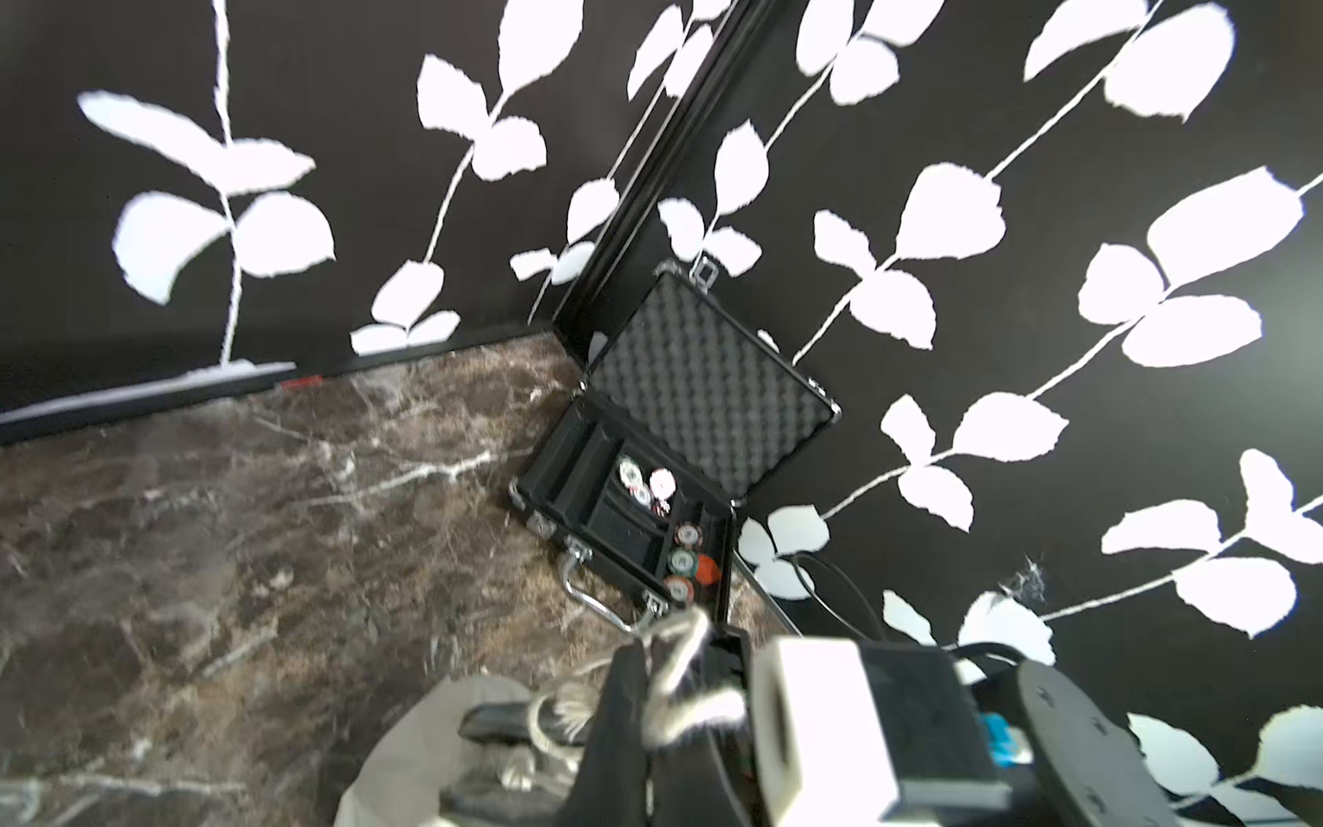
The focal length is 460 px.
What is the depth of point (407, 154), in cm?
41.8
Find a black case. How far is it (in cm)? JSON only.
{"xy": [691, 400], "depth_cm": 65.9}
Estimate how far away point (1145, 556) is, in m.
0.496
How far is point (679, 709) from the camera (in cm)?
7.3
